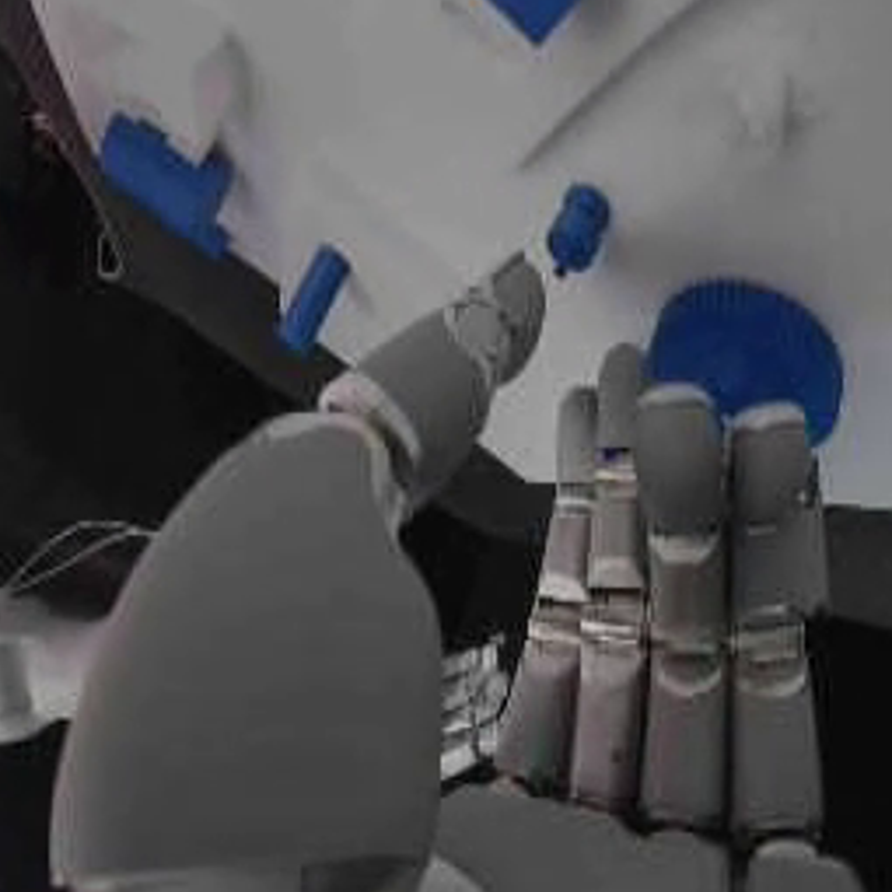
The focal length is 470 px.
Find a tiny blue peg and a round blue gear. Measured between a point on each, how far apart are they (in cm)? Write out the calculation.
Tiny blue peg: pixel (575, 222), depth ≈ 11.1 cm
Round blue gear: pixel (743, 341), depth ≈ 10.8 cm
Gap across the image ≈ 5.0 cm
Depth gap = 11.1 − 10.8 = 0.3 cm
Distance = √(gap across the image² + depth gap²) = √(5.0² + 0.3²) = 5.0 cm
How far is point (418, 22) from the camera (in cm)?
8.6
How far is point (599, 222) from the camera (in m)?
0.114
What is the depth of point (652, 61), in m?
0.074
